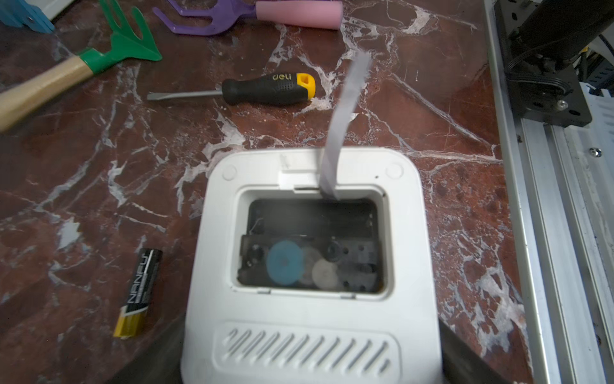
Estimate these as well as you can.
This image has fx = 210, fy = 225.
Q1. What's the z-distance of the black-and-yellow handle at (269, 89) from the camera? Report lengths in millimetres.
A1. 199 millimetres.

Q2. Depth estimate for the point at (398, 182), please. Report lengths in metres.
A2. 0.079 metres.

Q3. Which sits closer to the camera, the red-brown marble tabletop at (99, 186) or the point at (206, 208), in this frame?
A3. The point at (206, 208).

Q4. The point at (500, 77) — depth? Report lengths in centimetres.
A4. 24.6 centimetres.

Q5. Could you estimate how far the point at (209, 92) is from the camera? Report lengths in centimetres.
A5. 21.0 centimetres.

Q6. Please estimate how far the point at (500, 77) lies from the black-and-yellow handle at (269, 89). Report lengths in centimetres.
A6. 26.4 centimetres.

